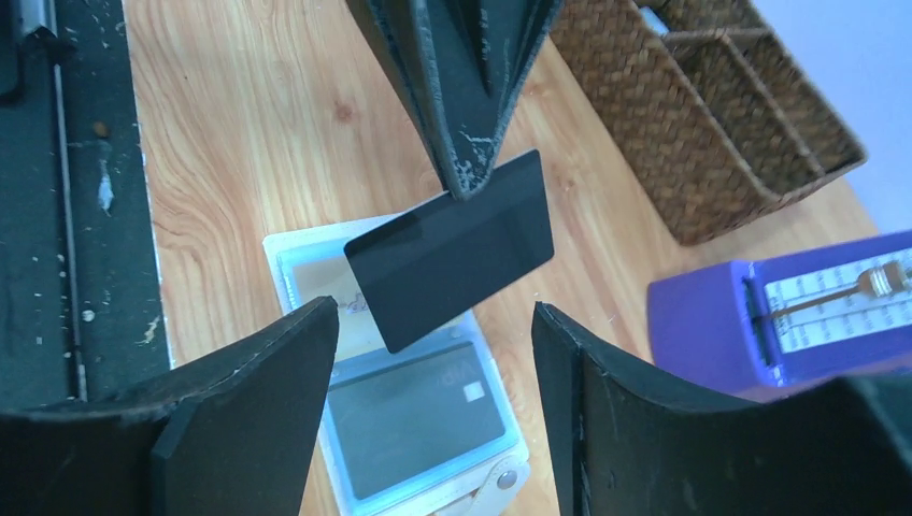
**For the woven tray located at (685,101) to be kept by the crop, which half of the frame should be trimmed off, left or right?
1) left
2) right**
1

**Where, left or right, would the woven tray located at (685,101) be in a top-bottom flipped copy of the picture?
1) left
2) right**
2

